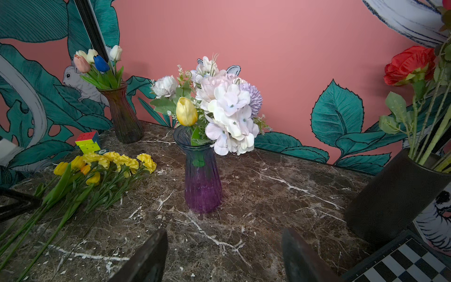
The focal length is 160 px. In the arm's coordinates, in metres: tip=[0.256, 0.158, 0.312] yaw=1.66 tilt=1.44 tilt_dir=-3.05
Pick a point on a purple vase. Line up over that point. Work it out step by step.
Purple vase: at (202, 180)
Spot straight below the gripper: below the image
Error right in the image ≈ -0.052 m
Error up in the image ≈ 0.207 m
Image right, in the arm's axes = (cos(yaw), sin(yaw)) = (cos(1.66), sin(1.66)) = (-0.089, 0.996)
Image up, in the arm's axes = (-sin(yaw), cos(yaw)) = (-0.996, -0.089)
Move = error right * image right + error up * image up = -0.052 * (-0.089, 0.996) + 0.207 * (-0.996, -0.089) = (-0.202, -0.070) m
Goal = tip + move = (0.256, 0.158) + (-0.202, -0.070) = (0.054, 0.088) m
Distance to move = sqrt((-0.202)^2 + (-0.070)^2) = 0.214 m
Already lined up (within 0.02 m)? 0.214 >= 0.02, so no
